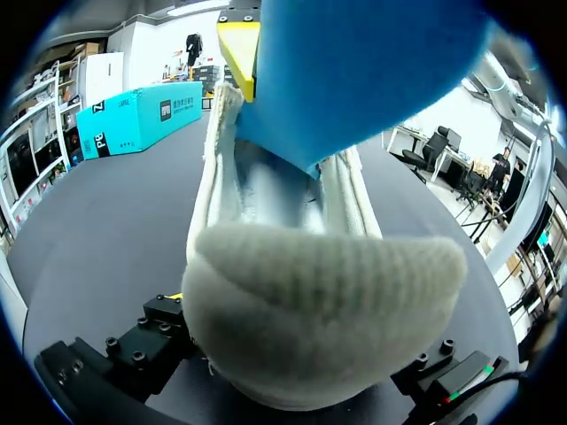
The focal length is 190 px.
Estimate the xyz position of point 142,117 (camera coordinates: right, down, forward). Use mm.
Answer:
(-314, -224, 287)

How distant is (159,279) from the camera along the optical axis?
0.124m

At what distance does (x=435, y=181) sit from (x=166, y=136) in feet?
13.893

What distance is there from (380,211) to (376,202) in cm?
2.2

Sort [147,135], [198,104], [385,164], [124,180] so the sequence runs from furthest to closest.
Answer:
[198,104] > [385,164] > [147,135] > [124,180]

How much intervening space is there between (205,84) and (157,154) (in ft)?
8.741

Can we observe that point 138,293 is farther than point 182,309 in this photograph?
Yes

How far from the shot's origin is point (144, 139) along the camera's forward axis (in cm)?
32.2

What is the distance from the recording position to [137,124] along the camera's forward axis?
28.2 centimetres

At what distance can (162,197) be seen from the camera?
207mm

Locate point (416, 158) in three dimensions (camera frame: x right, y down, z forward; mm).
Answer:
(2016, -870, 2167)

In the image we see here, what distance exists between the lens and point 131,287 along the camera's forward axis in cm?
11.0

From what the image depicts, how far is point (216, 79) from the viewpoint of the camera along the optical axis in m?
2.075

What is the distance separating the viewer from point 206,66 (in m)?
1.870

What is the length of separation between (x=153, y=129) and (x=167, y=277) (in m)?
0.412

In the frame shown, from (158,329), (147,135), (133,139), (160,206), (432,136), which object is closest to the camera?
(158,329)

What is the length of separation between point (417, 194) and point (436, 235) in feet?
0.424

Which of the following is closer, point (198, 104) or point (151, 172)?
point (151, 172)

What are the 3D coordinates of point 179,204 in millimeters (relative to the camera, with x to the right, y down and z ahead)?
(-123, -16, 201)

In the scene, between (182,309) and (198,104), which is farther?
(198,104)

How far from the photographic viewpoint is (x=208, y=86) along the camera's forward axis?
210.5 cm

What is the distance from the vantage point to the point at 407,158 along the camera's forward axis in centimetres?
219.8

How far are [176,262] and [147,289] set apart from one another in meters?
0.037
